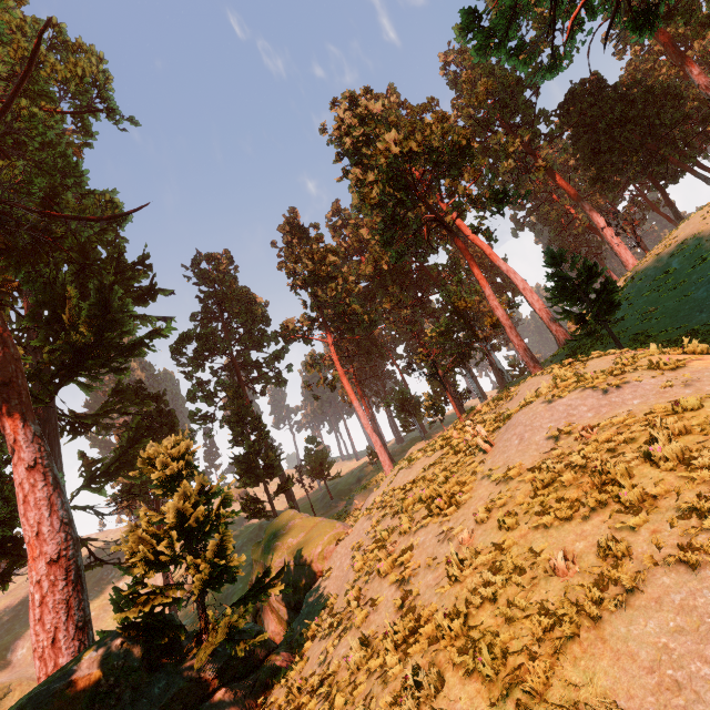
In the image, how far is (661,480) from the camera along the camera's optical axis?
5.44 meters

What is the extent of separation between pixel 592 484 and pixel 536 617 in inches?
101

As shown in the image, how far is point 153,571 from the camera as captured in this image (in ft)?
33.2

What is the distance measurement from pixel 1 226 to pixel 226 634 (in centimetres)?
3165

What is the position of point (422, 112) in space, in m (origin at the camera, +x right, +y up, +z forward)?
(6.98, 25.22, 36.94)

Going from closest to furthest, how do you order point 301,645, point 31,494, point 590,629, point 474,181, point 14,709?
1. point 590,629
2. point 14,709
3. point 301,645
4. point 31,494
5. point 474,181

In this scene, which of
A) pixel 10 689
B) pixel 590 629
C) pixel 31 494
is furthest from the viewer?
pixel 10 689

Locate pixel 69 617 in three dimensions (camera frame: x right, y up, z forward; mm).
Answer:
(-9719, -8926, 12078)

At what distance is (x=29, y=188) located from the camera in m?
21.4

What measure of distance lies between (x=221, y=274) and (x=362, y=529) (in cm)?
3819

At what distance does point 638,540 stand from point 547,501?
1665 mm

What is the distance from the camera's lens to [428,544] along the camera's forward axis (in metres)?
8.31

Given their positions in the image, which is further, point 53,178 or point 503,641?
point 53,178

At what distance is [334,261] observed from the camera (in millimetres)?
35938

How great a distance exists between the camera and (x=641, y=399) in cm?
791

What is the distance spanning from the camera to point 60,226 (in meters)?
26.5

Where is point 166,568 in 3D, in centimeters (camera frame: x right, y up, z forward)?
(-545, -619, 1029)

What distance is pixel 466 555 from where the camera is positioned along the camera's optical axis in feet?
21.2

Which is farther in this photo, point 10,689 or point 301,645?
point 10,689

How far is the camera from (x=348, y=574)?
1187cm

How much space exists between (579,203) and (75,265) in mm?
48134

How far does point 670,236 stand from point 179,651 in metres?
33.2

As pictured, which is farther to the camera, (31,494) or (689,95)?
(689,95)
